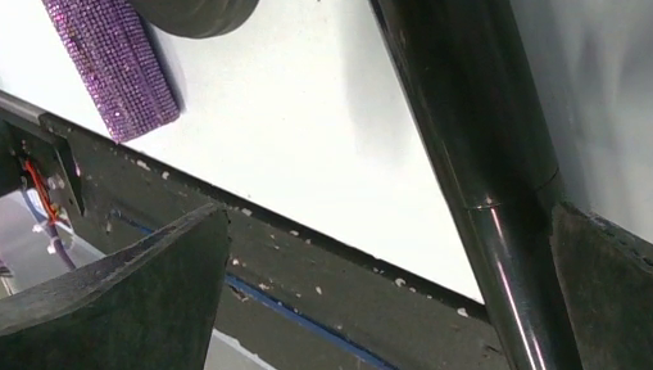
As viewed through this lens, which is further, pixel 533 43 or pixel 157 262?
pixel 533 43

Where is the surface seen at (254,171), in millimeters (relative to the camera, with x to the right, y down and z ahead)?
(-36, -7, 291)

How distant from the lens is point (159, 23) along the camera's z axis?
260 millimetres

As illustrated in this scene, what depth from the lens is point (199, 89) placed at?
290 mm

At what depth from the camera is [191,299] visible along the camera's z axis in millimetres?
126

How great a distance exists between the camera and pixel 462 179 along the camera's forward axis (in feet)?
0.500

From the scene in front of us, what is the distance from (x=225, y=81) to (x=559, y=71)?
0.548 feet

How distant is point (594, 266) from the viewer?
0.115 m

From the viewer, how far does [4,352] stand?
0.069 m

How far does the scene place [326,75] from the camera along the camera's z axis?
22.2 centimetres

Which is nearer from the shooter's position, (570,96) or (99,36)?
(570,96)

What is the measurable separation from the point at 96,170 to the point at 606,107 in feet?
1.239

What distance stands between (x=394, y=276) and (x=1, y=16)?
14.22 inches

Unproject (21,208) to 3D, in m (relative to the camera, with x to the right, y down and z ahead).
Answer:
(-0.318, 0.023, 0.620)

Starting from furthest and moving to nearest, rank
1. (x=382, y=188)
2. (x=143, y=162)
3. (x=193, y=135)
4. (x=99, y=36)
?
(x=143, y=162), (x=193, y=135), (x=99, y=36), (x=382, y=188)

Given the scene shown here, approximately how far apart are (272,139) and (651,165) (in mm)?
169

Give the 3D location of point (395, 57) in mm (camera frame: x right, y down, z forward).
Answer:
(19, -35, 149)

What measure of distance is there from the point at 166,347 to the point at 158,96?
206mm

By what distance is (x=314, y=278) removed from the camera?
295mm

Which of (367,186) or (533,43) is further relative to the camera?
(367,186)

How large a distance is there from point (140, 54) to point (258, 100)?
72mm

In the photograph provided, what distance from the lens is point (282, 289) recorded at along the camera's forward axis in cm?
32.4

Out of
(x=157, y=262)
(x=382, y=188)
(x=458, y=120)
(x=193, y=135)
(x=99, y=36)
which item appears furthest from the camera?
(x=193, y=135)
